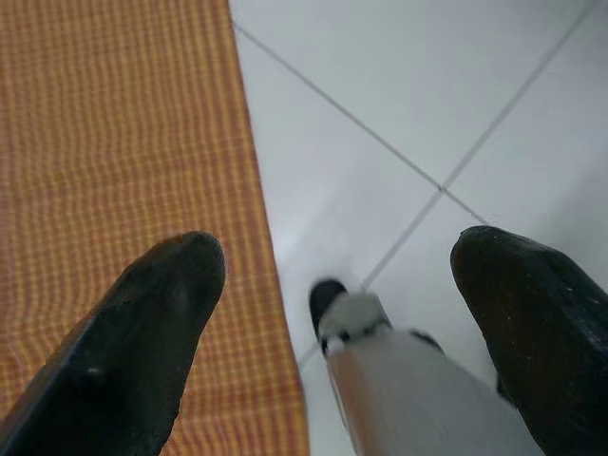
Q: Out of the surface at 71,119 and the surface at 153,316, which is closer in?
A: The surface at 153,316.
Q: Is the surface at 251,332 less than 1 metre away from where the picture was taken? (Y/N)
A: Y.
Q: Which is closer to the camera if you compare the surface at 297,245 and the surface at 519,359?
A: The surface at 519,359.
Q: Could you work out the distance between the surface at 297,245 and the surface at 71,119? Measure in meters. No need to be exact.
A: 0.44 metres.
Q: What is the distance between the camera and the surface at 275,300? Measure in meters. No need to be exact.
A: 0.61 metres.
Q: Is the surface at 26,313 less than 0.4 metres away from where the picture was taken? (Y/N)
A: N.
